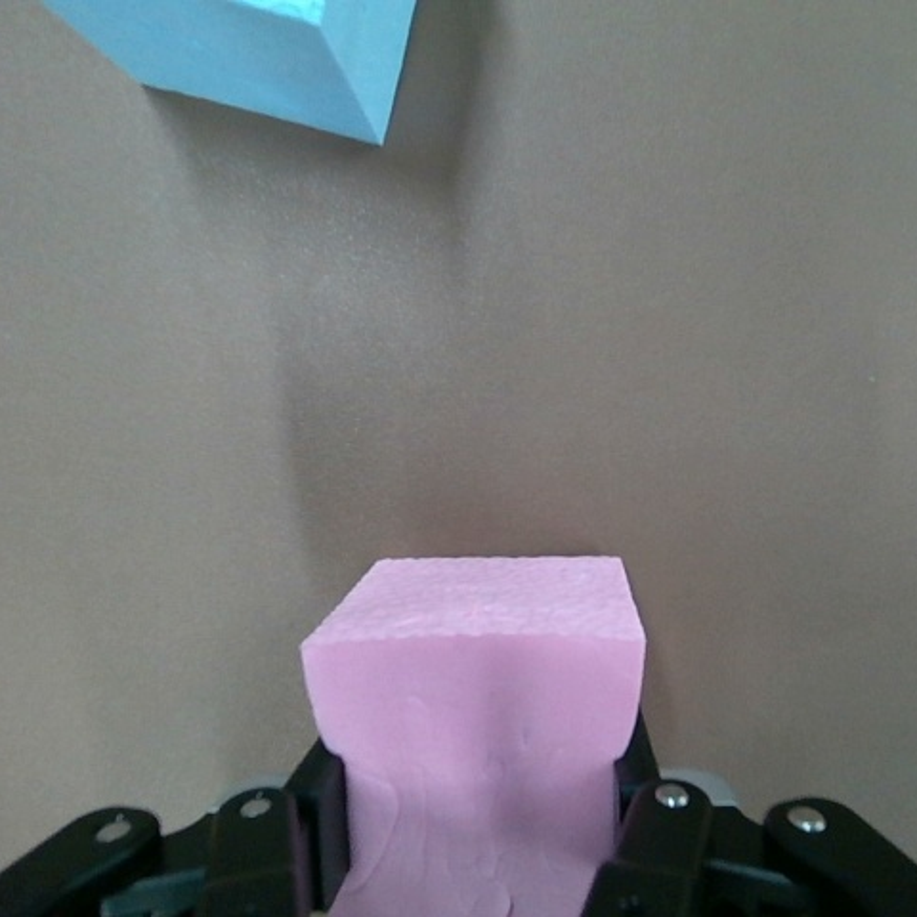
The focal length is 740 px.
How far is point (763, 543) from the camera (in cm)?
18.6
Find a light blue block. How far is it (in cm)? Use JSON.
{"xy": [306, 62], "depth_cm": 12.9}
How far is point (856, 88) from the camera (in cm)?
17.4
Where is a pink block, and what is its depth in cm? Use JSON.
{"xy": [476, 679], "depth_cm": 12.1}
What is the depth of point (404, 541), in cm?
18.3
